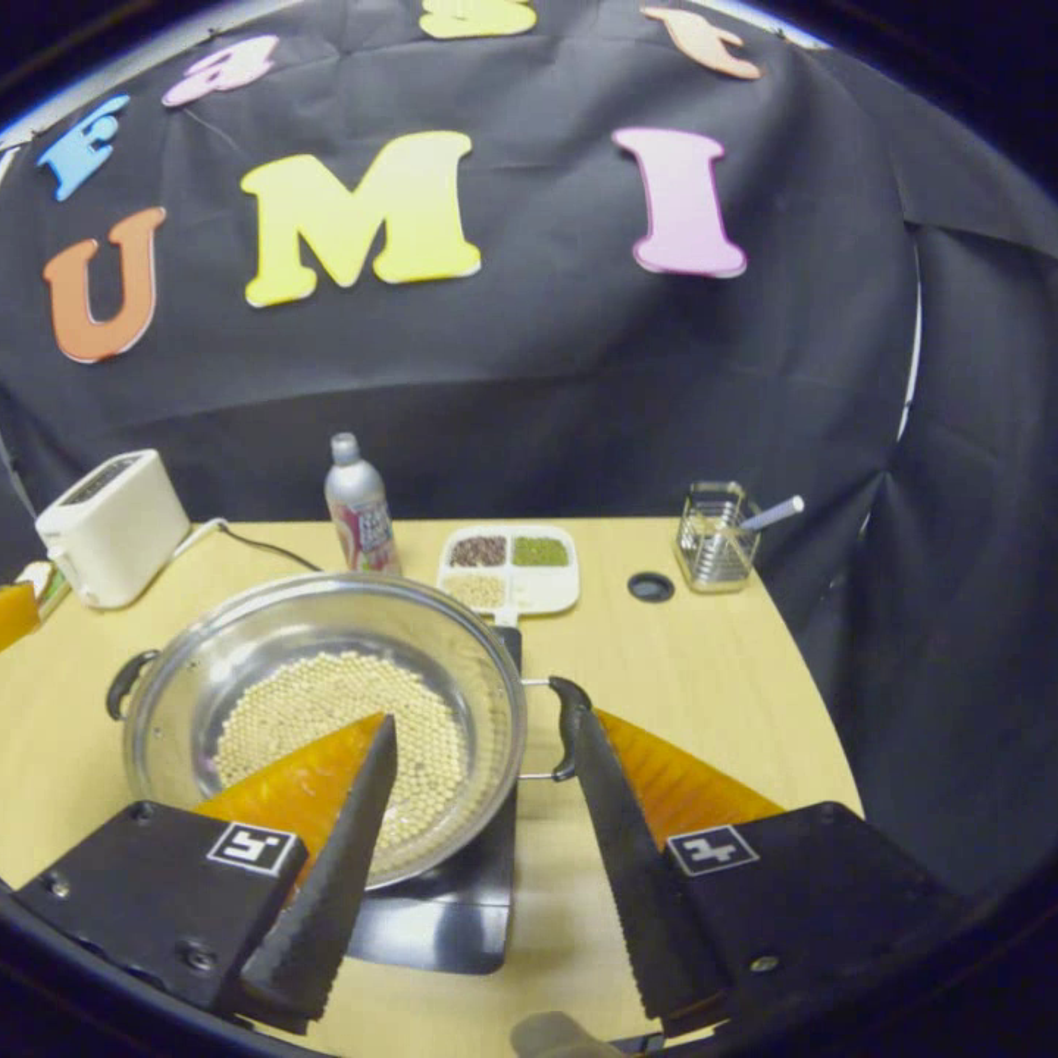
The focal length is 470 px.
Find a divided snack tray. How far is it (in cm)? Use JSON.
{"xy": [510, 589], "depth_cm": 48.3}
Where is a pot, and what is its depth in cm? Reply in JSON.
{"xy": [379, 614], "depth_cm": 34.0}
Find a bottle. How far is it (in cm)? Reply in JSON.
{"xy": [353, 482], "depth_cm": 43.8}
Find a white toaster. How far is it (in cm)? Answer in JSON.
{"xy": [110, 531], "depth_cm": 47.0}
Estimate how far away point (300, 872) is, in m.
0.06
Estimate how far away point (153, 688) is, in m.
0.27
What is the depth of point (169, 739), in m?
0.26
